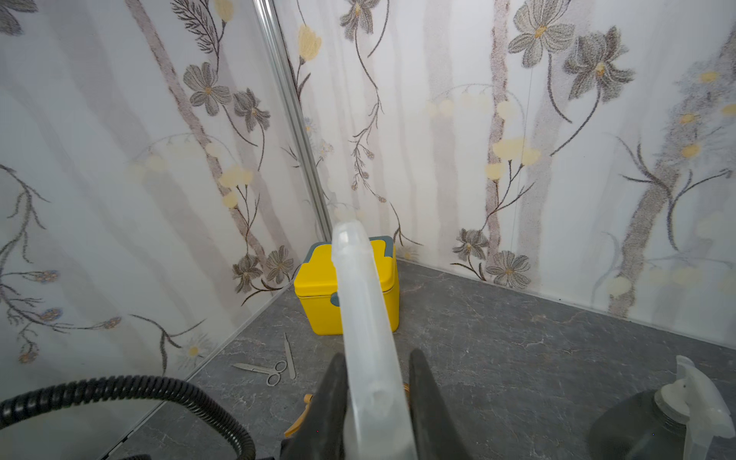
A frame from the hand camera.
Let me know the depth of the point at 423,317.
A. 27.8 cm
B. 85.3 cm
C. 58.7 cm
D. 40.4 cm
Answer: C
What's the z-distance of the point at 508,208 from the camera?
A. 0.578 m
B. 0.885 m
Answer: A
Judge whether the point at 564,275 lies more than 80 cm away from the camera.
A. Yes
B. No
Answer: B
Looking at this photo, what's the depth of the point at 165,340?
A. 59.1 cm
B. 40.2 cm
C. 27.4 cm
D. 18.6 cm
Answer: A
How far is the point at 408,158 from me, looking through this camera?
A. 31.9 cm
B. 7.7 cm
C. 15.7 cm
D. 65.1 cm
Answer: D
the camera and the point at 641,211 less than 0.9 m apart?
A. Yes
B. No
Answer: A
